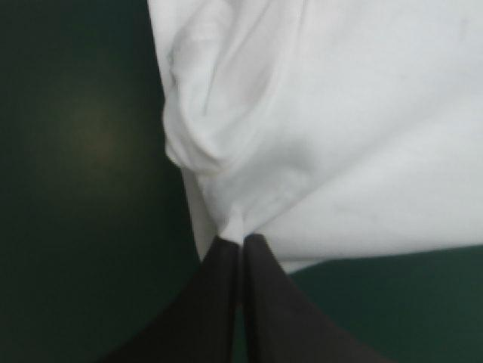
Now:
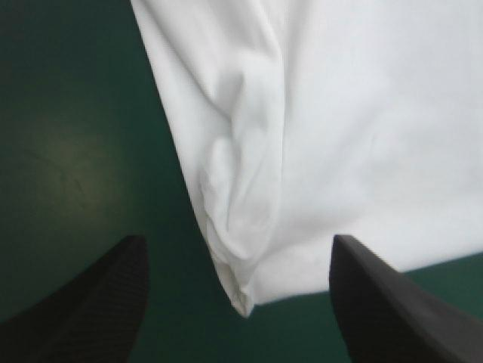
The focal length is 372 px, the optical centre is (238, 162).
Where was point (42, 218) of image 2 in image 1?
[47, 265]
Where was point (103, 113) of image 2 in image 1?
[128, 151]
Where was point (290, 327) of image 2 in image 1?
out of view
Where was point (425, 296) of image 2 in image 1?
on the gripper
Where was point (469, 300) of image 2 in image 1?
out of view
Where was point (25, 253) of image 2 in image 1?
[26, 301]
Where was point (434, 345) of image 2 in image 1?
on the gripper
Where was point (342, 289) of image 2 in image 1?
on the gripper
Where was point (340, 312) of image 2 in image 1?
on the gripper
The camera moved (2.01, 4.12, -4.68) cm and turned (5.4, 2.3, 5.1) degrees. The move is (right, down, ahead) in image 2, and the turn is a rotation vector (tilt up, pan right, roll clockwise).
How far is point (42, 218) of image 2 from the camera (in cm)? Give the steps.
Same point in image 1: (47, 265)
Lens distortion: small
With the camera's turn undone = (47, 265) rotated by (-5.4, -2.3, -5.1) degrees = (33, 325)
Disparity in y = 325 − 218 = 107 px
Pixels from centre = 325 − 162 = 163 px
Depth = (focal length × move down − pixels from centre × move ahead) ÷ disparity = (372 × 4.12 − 163 × (-4.68)) ÷ 107 = (1532.64 − (-762.84)) ÷ 107 = 2295.48 ÷ 107 = 21.5 cm
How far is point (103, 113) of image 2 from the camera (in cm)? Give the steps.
Same point in image 1: (128, 151)
Lens distortion: small
With the camera's turn undone = (128, 151) rotated by (-5.4, -2.3, -5.1) degrees = (112, 197)
Disparity in y = 197 − 113 = 84 px
Pixels from centre = 197 − 162 = 35 px
Depth = (focal length × move down − pixels from centre × move ahead) ÷ disparity = (372 × 4.12 − 35 × (-4.68)) ÷ 84 = (1532.64 − (-163.8)) ÷ 84 = 1696.44 ÷ 84 = 20.2 cm
